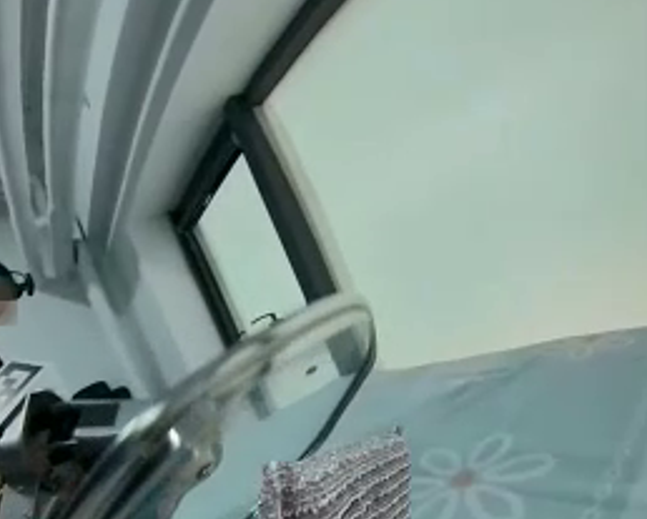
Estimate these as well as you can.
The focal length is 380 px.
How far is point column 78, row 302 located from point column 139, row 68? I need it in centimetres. 203.7 cm
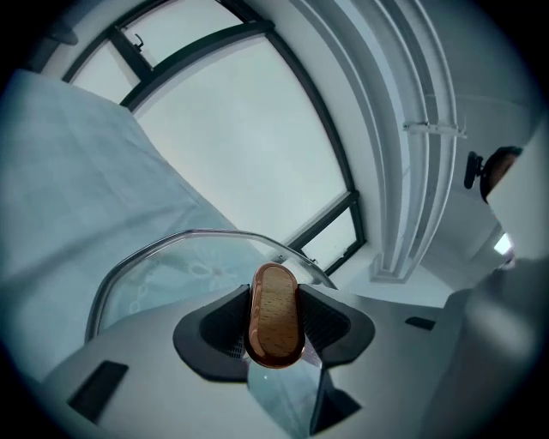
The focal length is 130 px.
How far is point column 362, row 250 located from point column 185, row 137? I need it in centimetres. 232.5 cm
